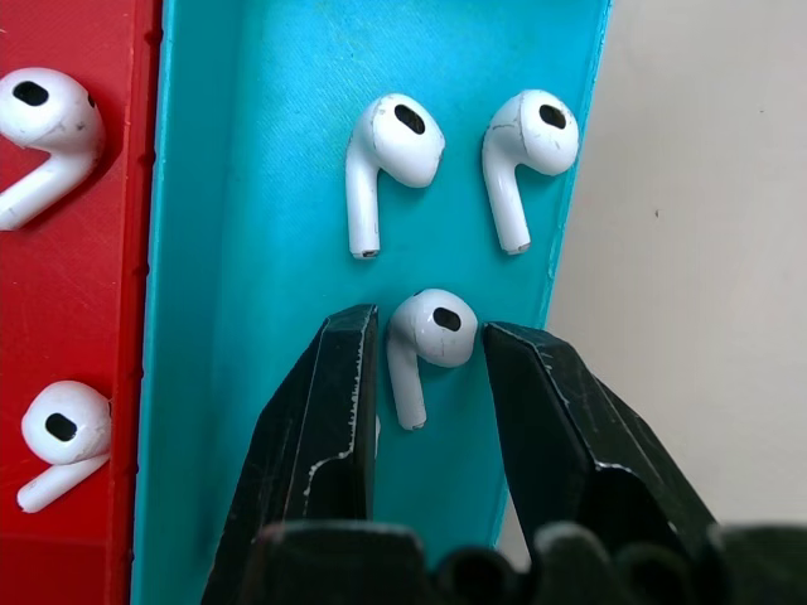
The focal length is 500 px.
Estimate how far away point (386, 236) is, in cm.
10.2
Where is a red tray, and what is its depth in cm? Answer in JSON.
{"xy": [73, 270], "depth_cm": 9.6}
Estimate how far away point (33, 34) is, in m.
0.091
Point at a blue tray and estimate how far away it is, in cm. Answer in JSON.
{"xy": [267, 81], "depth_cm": 9.4}
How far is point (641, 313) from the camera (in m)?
0.114
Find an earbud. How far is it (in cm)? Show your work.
Pixel: (48, 112)
Opposite edges: (52, 69), (52, 203)
Apparent span = 203 - 69 = 134 px
True span ≈ 2.3 cm
Distance from the camera = focal length * true span / apparent span = 500 * 2.3 / 134 = 8.6 cm
